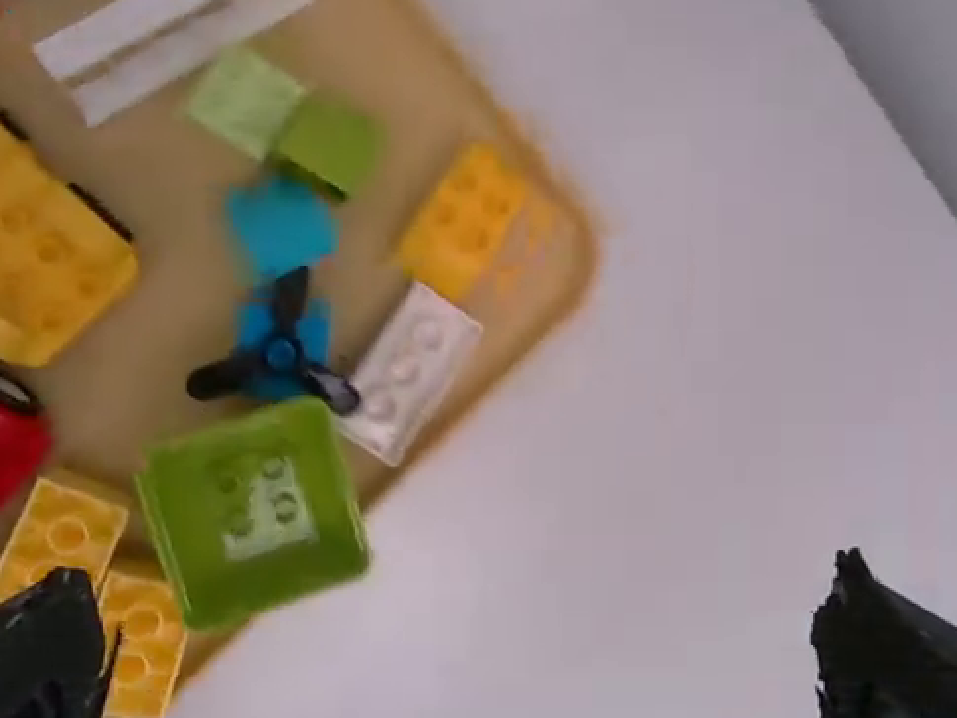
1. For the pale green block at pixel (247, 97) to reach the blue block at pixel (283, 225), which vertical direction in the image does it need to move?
Down.
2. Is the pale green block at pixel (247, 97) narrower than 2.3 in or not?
Yes.
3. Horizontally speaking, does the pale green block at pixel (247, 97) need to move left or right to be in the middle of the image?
Right.
